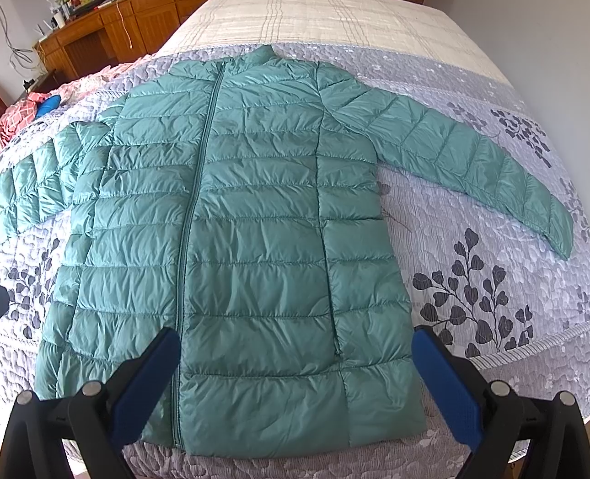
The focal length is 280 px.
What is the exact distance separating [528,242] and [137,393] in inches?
17.64

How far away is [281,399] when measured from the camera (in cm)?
21.0

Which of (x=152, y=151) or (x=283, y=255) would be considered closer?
(x=283, y=255)

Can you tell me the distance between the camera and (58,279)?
260 millimetres

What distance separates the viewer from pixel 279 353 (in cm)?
23.1

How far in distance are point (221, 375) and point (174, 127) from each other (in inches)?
13.01

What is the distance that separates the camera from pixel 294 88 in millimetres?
384

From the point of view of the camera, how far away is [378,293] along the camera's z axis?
0.251 meters

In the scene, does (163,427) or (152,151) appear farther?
(152,151)

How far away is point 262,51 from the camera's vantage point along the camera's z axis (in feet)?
1.367

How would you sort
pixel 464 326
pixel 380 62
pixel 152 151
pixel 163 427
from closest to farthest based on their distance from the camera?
pixel 163 427 → pixel 464 326 → pixel 152 151 → pixel 380 62

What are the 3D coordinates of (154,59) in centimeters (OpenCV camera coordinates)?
(-29.6, -38.7, 44.8)

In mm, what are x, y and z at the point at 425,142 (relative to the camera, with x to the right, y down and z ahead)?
(180, -136, 341)

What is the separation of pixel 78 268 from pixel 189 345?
0.182 metres

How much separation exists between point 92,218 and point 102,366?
182mm

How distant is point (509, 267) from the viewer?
0.281 meters

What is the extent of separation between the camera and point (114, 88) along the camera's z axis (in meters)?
0.404
